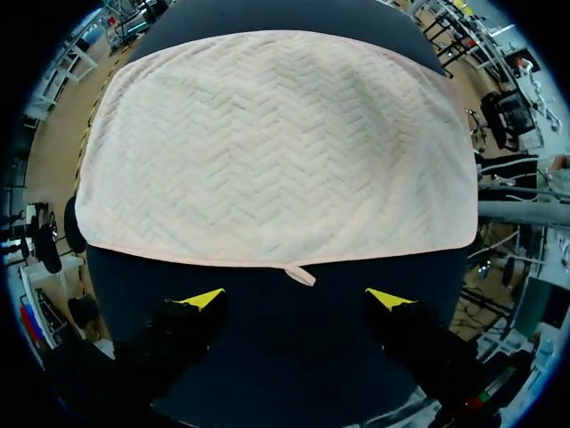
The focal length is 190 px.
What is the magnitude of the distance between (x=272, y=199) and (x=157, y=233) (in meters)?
0.138

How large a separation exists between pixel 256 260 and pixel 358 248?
114 mm

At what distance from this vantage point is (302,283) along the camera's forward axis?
200 mm

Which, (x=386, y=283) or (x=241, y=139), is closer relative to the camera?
(x=241, y=139)

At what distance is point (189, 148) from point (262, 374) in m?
0.305

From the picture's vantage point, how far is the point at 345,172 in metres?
0.200

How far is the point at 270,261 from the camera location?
193 mm

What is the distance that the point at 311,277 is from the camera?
199 millimetres

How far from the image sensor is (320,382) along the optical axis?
207 mm

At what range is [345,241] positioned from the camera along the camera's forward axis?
0.667 ft

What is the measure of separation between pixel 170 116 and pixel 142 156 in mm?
60

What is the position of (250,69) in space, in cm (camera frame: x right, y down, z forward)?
(-5.2, -18.9, 17.7)

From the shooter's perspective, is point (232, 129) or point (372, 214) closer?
point (232, 129)

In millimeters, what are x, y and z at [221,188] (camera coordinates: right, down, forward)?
(-73, -33, 183)

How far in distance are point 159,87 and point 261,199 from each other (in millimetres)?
221

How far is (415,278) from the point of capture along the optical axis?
0.222m

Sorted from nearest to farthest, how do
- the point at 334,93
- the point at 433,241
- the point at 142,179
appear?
the point at 142,179
the point at 334,93
the point at 433,241

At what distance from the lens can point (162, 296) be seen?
0.592ft

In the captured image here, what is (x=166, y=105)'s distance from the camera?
16.5cm

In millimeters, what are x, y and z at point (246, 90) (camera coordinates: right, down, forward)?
(-54, -153, 179)

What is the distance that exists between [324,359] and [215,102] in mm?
356

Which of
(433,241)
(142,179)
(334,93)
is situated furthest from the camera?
(433,241)

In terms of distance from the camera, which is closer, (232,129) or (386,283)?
(232,129)
